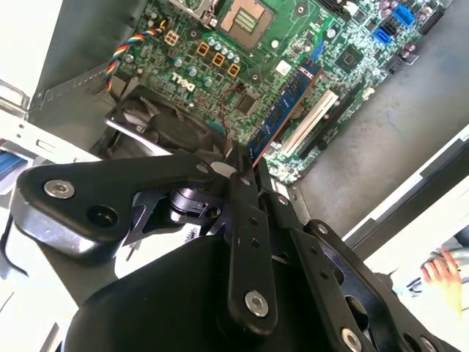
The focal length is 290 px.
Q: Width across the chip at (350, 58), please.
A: roughly 20 mm
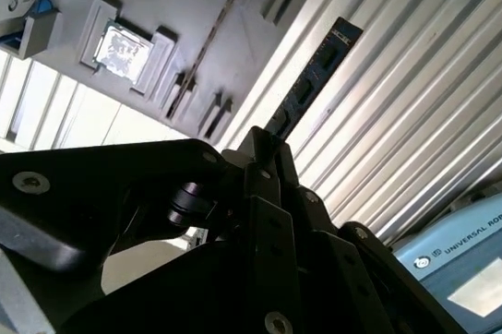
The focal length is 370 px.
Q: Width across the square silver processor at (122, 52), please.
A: roughly 38 mm
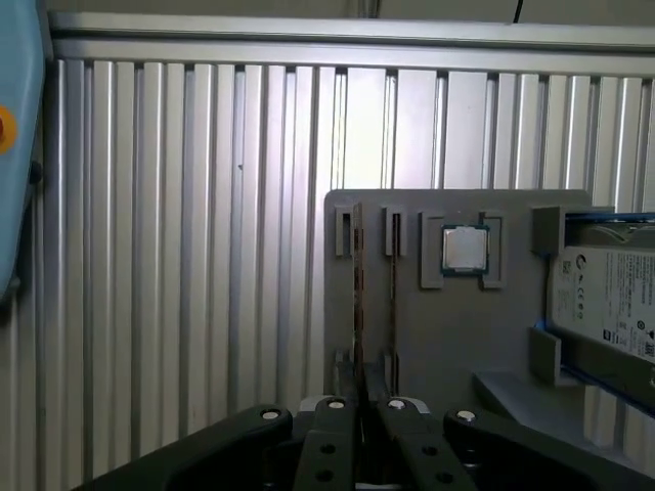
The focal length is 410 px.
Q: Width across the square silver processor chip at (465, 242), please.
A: roughly 32 mm
